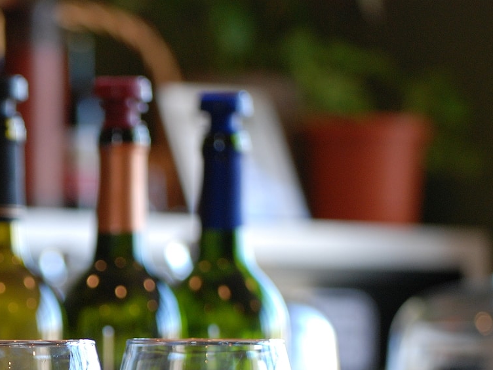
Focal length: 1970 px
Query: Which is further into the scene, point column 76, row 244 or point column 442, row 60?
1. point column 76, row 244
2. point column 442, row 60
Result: 2
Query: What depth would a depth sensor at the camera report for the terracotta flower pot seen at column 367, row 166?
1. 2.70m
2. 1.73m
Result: 1
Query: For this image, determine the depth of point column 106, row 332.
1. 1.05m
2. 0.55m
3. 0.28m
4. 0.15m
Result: 1
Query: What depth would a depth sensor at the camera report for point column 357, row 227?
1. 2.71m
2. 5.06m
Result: 1
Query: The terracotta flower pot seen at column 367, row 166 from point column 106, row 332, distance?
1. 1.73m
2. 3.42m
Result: 1
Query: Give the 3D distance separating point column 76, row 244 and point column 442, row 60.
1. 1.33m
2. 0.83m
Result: 2
